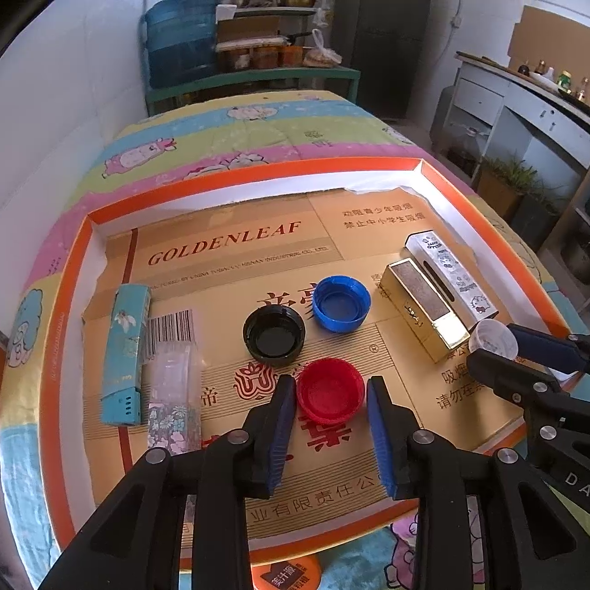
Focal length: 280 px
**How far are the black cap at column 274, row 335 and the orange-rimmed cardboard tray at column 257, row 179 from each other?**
132 millimetres

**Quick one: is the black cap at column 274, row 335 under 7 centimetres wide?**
Yes

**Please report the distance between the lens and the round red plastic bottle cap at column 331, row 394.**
126 millimetres

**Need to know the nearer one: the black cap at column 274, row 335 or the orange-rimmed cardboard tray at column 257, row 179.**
The black cap

